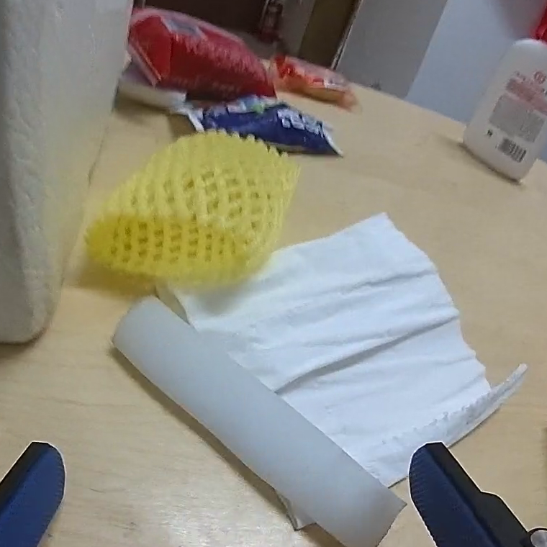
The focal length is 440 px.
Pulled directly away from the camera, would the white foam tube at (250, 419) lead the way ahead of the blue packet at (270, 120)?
No.
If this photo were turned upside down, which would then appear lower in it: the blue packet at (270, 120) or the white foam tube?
The blue packet.
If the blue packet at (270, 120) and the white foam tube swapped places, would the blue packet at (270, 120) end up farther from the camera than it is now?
No.
